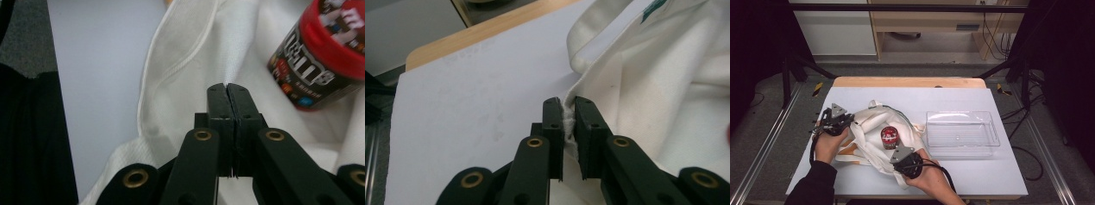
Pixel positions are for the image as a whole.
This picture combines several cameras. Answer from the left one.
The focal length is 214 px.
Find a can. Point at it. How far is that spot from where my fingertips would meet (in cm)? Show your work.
Where the fingertips would meet: at (224, 100), depth ≈ 11.2 cm
Can: at (343, 48), depth ≈ 11.6 cm
Ahead = object depth - fingertip depth = 11.6 - 11.2 = 0.4 cm
Right of the fingertips ≈ 6.6 cm
Down from the fingertips ≈ -2.8 cm
Total distance = √(ahead² + right² + down²) = √(0.4² + 6.6² + (-2.8)²) = 7.2 cm
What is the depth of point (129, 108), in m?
0.158
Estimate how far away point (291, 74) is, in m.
0.154
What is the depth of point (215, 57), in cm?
15.6
